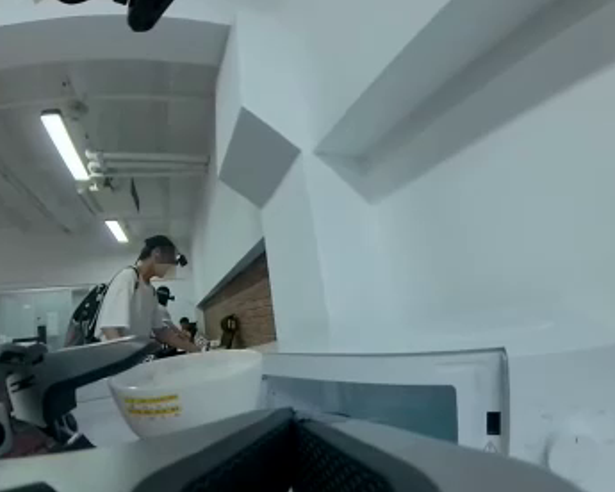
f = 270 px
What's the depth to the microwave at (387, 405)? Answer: approximately 0.49 m
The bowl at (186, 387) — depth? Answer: approximately 0.11 m
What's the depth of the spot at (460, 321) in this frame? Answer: approximately 0.49 m
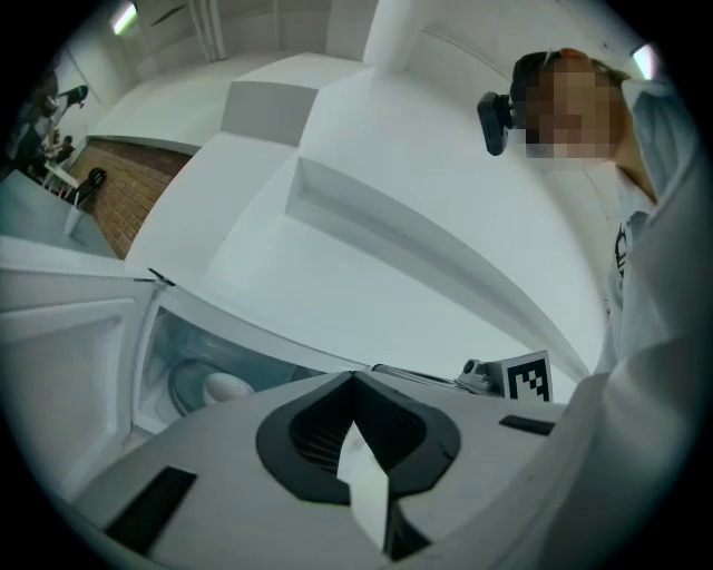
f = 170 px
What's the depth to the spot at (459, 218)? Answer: approximately 0.54 m
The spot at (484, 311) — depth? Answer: approximately 0.69 m
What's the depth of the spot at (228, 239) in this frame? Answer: approximately 0.37 m
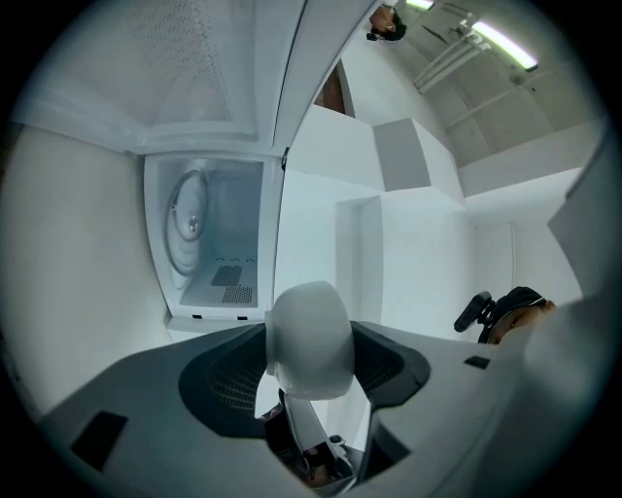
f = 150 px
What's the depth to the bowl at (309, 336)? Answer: approximately 0.08 m
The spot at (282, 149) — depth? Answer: approximately 0.16 m
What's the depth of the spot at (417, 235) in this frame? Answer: approximately 0.67 m
